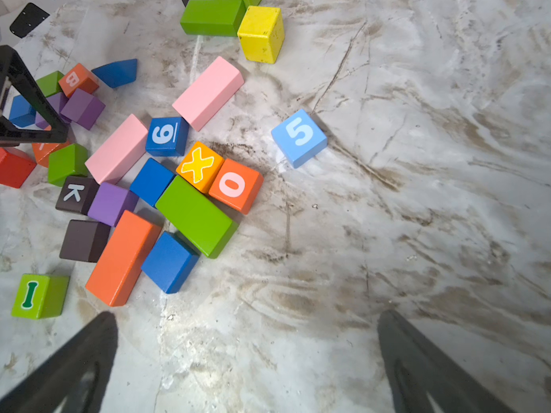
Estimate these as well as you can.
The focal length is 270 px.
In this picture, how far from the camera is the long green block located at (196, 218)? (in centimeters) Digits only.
19
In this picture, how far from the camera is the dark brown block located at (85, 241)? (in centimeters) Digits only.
21
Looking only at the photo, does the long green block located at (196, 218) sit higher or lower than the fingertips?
higher
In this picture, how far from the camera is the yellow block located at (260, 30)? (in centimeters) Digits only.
21
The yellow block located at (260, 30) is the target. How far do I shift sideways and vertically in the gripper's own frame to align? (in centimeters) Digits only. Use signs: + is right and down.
[1, -9]
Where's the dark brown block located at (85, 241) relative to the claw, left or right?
left
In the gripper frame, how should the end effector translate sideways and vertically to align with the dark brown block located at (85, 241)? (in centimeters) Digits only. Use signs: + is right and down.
[-13, 5]
